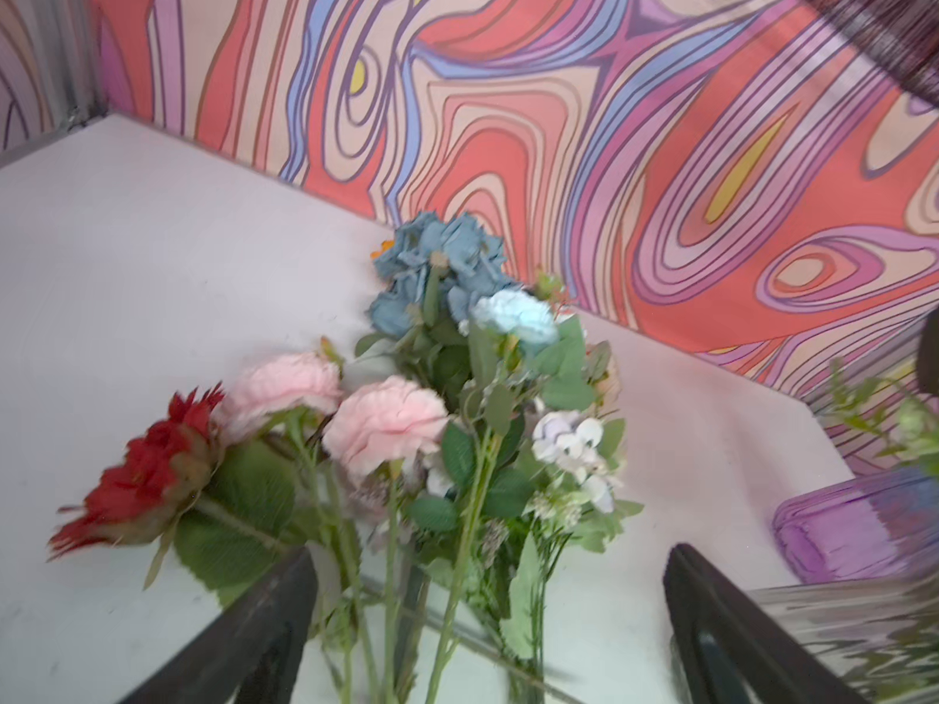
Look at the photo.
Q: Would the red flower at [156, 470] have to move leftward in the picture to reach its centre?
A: no
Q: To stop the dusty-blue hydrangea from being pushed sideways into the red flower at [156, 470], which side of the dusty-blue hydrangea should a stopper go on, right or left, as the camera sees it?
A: left
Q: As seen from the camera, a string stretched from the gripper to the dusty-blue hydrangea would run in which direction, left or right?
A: left
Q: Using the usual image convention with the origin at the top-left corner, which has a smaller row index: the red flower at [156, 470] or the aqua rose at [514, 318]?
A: the aqua rose
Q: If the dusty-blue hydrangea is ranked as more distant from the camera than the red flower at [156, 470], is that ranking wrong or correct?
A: correct
